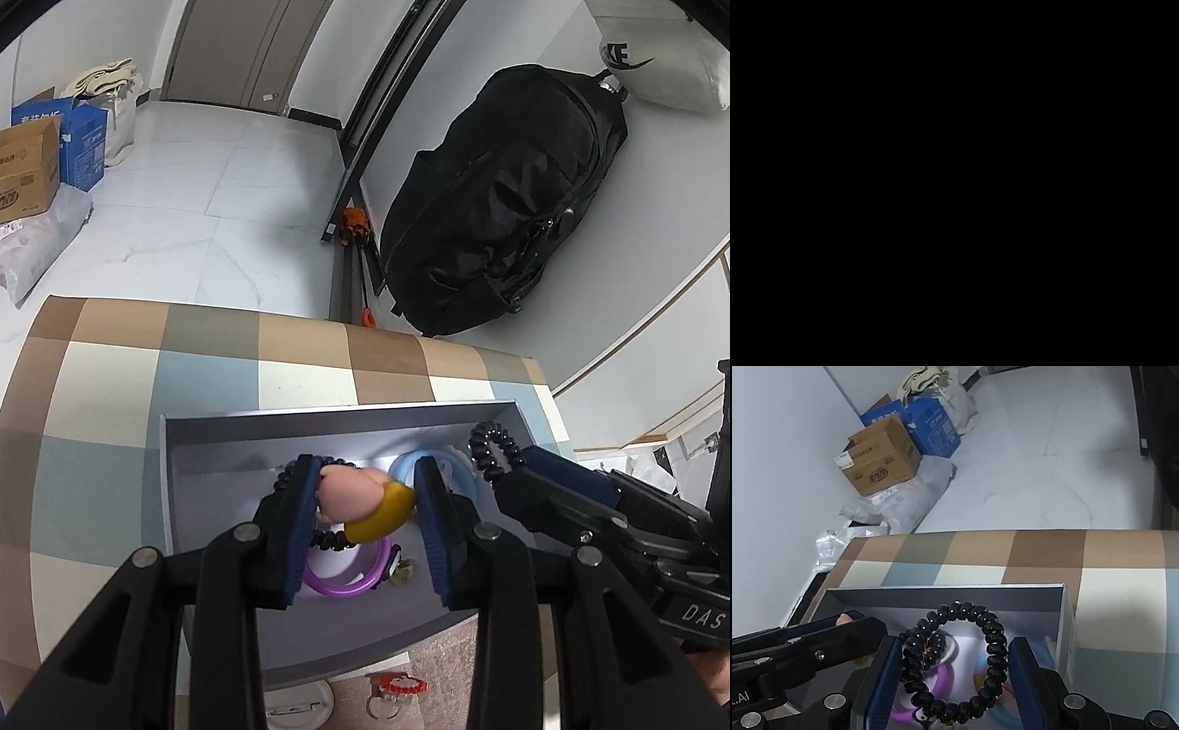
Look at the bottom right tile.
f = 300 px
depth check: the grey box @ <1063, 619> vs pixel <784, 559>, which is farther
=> pixel <784, 559>
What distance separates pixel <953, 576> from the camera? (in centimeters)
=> ~26.1 centimeters
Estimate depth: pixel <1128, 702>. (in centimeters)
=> ~13.0 centimeters
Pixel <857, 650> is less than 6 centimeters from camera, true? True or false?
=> false
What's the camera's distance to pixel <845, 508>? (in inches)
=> ~46.2 inches
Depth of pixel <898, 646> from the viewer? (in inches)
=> ~4.3 inches
